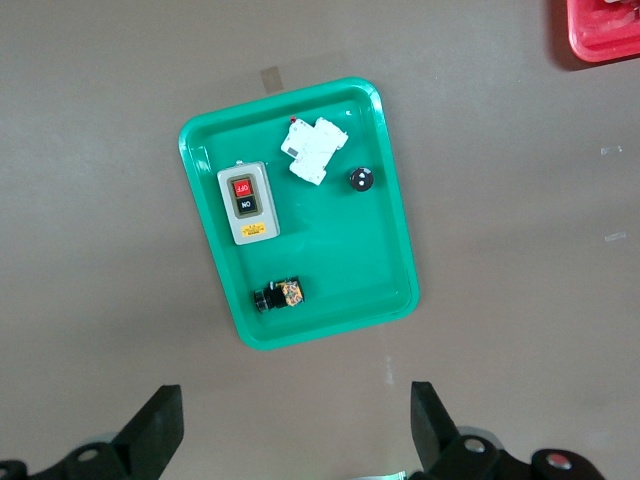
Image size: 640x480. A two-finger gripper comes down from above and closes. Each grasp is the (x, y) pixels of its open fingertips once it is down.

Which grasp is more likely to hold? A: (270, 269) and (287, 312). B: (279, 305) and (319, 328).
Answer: A

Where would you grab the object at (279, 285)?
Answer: [[271, 273], [286, 308]]

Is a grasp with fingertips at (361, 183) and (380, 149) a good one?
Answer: No

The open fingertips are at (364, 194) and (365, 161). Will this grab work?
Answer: Yes

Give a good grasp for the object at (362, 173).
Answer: [[349, 194], [368, 160]]

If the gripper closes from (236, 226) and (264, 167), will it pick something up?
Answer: No

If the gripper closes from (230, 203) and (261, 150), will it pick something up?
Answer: No

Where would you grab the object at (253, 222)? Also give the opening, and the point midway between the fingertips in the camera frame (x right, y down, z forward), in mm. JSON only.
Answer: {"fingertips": [[222, 205], [280, 192]], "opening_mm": 79, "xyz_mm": [-95, -60, 514]}

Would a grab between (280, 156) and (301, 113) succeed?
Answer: Yes

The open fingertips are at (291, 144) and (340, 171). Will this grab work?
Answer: No

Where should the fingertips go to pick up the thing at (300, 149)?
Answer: [[284, 164], [339, 124]]

